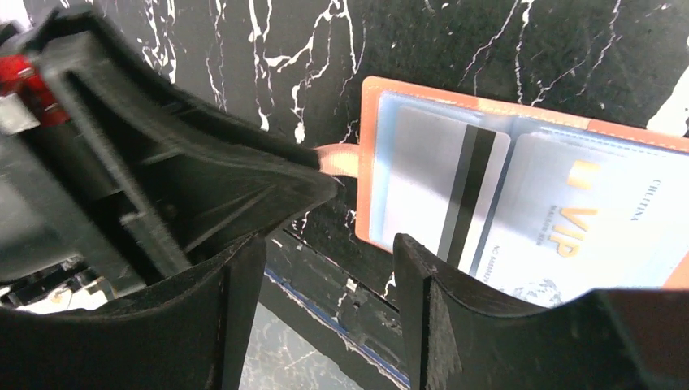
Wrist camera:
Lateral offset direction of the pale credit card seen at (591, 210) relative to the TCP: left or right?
right

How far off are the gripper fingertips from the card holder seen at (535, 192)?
9.1 centimetres

